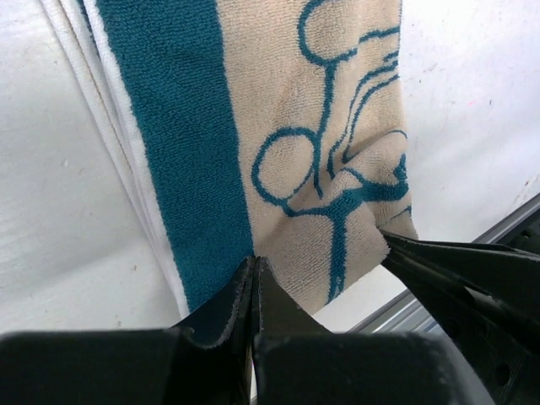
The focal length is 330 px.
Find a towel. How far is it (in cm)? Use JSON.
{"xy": [248, 116], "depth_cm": 17.2}
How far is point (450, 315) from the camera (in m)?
0.147
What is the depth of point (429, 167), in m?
0.303
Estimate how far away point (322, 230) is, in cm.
18.4
